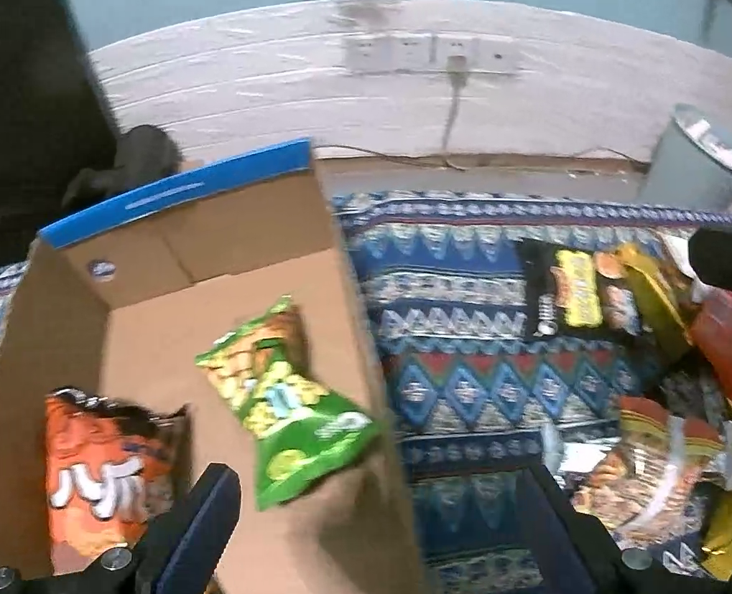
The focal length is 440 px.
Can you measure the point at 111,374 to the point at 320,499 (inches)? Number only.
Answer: 8.0
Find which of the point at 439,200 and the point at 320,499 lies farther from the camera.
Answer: point at 439,200
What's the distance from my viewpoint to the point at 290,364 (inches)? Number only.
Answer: 9.7
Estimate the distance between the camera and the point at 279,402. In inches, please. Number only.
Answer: 9.0
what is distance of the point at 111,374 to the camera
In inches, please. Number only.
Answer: 12.4
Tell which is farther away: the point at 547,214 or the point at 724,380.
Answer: point at 547,214
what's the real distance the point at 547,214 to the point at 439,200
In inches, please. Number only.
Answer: 4.0
